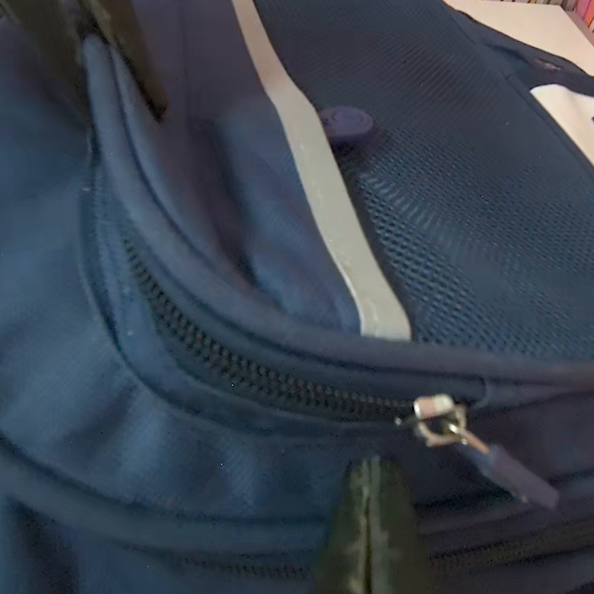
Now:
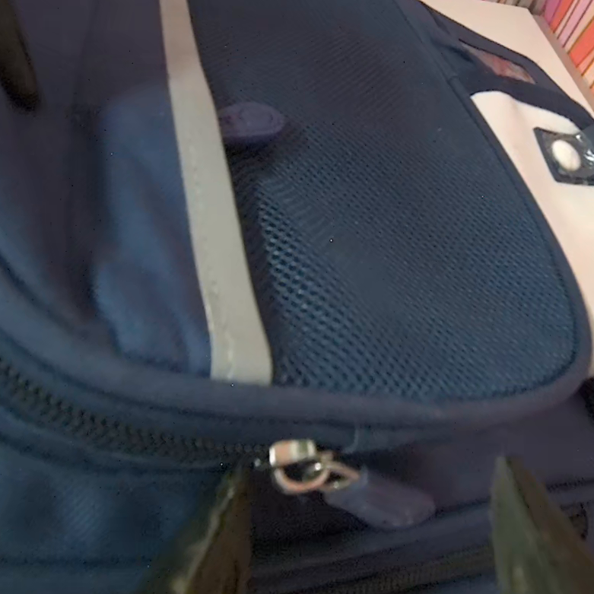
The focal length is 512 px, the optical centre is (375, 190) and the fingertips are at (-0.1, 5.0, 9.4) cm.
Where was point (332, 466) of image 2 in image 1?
[463, 425]
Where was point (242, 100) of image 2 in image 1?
[331, 105]
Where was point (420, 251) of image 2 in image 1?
[506, 240]
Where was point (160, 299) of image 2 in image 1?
[307, 270]
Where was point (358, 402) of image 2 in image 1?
[488, 357]
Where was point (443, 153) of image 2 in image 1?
[514, 143]
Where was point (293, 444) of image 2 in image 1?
[433, 398]
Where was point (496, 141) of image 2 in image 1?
[561, 131]
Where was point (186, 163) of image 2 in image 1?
[300, 160]
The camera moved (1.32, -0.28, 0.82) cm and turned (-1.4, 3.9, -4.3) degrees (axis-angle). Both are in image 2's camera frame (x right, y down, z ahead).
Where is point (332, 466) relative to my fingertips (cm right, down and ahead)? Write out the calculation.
Same point in image 1: (463, 425)
Lens distortion: small
Without the rotation = (463, 425) rotated by (1.4, -3.9, 4.3) degrees = (410, 413)
Disparity in x = 410 − 332 = 78 px
Pixels from centre = 410 − 375 = 35 px
Depth = (focal length × move right − pixels from centre × move ahead) / disparity = (512 × 1.32 − 35 × 0.82) / 78 = (675.84 − 28.7) / 78 = 647.14 / 78 = 8.3 cm
Right of the camera ≈ -0.7 cm
Down from the camera ≈ 4.2 cm
From the fingertips = (right, down, depth) − fingertips = (-0.7, 4.2, 8.3) − (-0.1, 5.0, 9.4) = (-0.6, -0.8, -1.1) cm
Would the fingertips close on that exact spot? maybe
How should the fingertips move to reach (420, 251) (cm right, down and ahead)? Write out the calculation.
Same point in image 1: (506, 240)
Lens distortion: small
Without the rotation = (506, 240) rotated by (1.4, -3.9, 4.3) degrees = (466, 235)
Disparity in x = 466 − 420 = 46 px
Pixels from centre = 466 − 375 = 91 px
Depth = (focal length × move right − pixels from centre × move ahead) / disparity = (512 × 1.32 − 91 × 0.82) / 46 = (675.84 − 74.62) / 46 = 601.22 / 46 = 13.1 cm
Right of the camera = (x − centre x) × depth / focal length = (420 − 375) × 13.1 / 512 = 1.2 cm
Down from the camera = (y − centre y) × depth / focal length = (251 − 190) × 13.1 / 512 = 1.6 cm
From the fingertips = (right, down, depth) − fingertips = (1.2, 1.6, 13.1) − (-0.1, 5.0, 9.4) = (1.3, -3.4, 3.7) cm
Would the fingertips close on that exact spot? no
